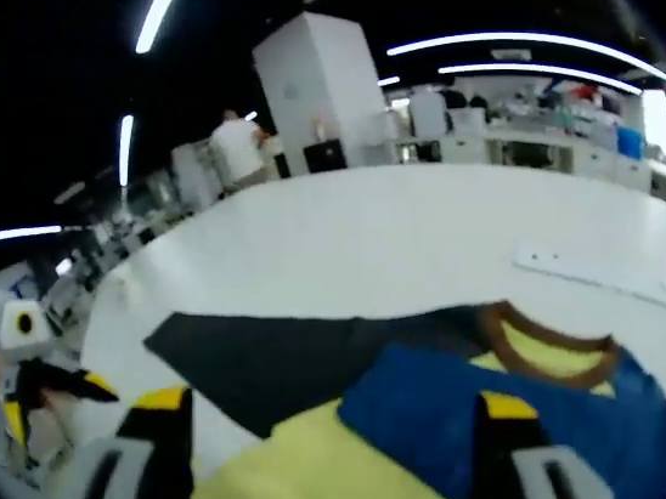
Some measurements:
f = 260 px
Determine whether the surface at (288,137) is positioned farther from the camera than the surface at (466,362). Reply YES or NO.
YES.

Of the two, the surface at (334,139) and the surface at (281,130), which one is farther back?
surface at (281,130)

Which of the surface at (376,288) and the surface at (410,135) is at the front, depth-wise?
surface at (376,288)

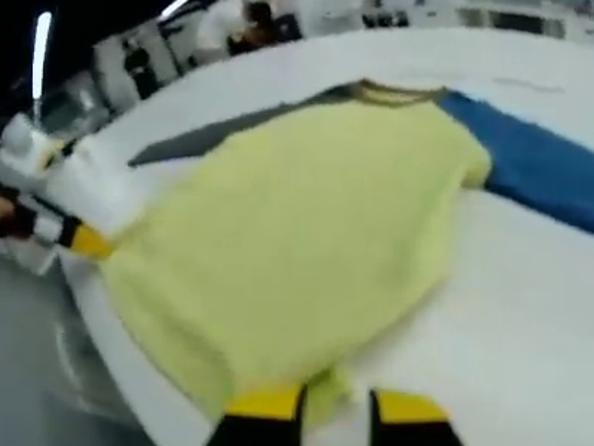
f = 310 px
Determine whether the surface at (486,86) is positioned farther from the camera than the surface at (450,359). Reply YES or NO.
YES.

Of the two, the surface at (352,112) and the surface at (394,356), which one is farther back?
surface at (352,112)

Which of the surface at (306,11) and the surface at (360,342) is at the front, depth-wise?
surface at (360,342)

